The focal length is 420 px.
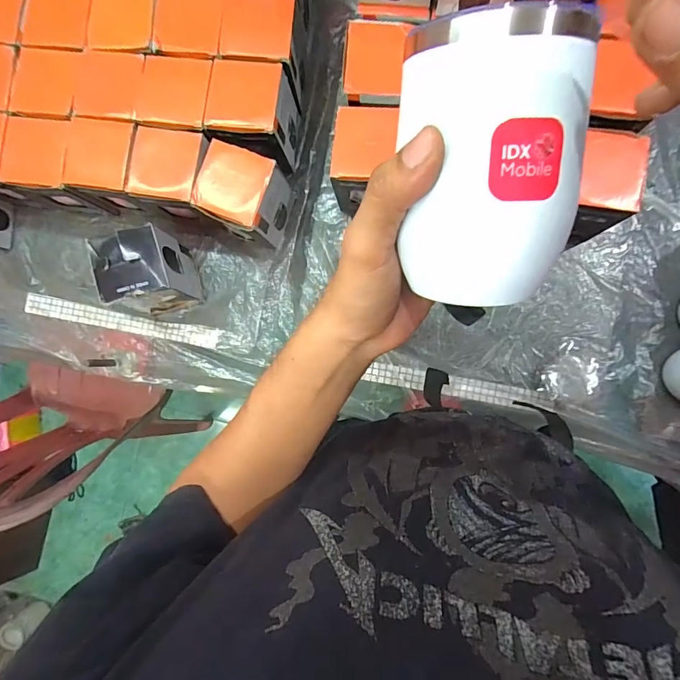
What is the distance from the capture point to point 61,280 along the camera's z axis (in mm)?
670

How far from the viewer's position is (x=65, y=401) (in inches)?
45.32

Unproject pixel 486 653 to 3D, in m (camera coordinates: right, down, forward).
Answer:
(0.061, 0.130, 0.173)

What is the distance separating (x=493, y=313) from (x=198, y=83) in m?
0.50

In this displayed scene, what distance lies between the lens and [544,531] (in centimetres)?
27.0

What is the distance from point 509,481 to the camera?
12.06 inches

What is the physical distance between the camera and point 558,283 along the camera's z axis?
1.976ft

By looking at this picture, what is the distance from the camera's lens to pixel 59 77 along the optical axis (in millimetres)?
546

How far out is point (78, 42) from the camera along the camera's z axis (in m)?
0.55

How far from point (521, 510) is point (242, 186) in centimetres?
46.8

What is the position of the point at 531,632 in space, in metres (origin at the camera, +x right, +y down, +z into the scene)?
(0.088, 0.134, 0.191)

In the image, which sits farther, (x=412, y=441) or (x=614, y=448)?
(x=614, y=448)

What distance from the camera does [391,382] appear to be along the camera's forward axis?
0.62 m

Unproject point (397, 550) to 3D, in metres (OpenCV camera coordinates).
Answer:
(0.030, 0.108, 0.213)

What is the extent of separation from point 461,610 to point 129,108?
640 mm

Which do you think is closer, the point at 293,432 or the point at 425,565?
the point at 425,565

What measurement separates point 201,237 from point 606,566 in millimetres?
630

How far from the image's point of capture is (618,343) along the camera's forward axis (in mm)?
591

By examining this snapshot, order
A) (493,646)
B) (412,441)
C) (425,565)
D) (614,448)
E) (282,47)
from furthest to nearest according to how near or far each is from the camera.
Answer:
(614,448)
(282,47)
(412,441)
(425,565)
(493,646)

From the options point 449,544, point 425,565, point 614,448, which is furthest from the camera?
point 614,448

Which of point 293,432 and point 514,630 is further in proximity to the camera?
point 293,432

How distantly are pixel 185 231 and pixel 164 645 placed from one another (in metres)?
0.59

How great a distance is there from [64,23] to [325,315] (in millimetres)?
624
